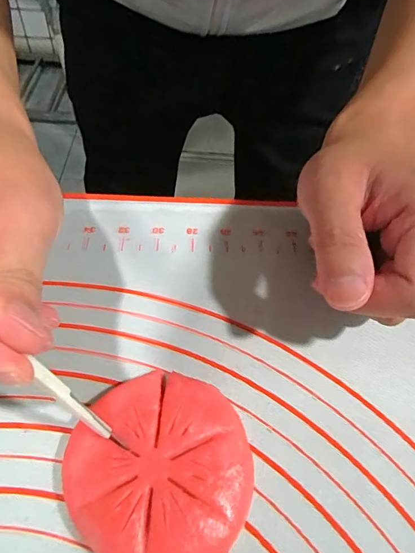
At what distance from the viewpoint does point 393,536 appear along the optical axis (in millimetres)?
152

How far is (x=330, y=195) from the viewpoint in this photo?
0.175m

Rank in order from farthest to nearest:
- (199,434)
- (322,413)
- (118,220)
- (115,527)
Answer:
(118,220)
(322,413)
(199,434)
(115,527)

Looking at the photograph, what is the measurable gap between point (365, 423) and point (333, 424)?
0.014 meters

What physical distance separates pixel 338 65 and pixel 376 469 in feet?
1.482

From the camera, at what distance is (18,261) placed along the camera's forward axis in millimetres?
135

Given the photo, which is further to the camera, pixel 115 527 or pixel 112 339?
pixel 112 339

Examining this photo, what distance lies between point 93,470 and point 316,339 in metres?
0.116

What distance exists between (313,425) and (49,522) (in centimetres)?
11.1

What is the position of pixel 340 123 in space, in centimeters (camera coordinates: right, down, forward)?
(7.2, -8.2, 22.7)

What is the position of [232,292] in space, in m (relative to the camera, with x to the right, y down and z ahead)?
(0.013, 0.009, 0.217)

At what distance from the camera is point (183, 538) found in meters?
0.140

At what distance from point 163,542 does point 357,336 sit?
0.126m

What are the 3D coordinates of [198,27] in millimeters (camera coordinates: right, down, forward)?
(-9, -251, 429)

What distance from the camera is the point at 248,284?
0.724 ft

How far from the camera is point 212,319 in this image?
0.682ft

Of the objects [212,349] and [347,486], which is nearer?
[347,486]

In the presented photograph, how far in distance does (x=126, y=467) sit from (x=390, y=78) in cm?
23.3

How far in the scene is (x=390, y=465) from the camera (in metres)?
0.167

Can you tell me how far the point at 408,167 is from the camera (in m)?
0.176

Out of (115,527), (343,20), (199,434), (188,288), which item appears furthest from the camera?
(343,20)

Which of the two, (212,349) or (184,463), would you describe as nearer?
(184,463)

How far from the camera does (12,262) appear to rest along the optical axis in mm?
133
